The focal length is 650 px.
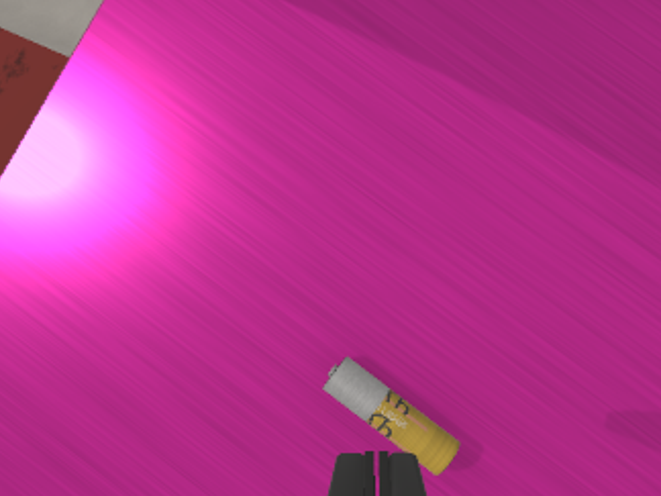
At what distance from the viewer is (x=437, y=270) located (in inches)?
8.90

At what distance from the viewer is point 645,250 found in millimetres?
213

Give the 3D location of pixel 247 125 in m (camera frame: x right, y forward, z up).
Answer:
(-0.029, 0.237, 0.043)

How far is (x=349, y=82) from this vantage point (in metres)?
0.229

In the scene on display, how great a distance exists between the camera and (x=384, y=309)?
0.230 meters

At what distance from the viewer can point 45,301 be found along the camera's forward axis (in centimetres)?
25.4

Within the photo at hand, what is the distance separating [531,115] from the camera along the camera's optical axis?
21.8 cm

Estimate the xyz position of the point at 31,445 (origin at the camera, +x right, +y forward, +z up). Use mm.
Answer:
(-118, 258, -79)

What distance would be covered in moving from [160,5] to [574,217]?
0.163 m

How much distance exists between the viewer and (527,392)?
0.222 metres

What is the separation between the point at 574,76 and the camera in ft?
0.707

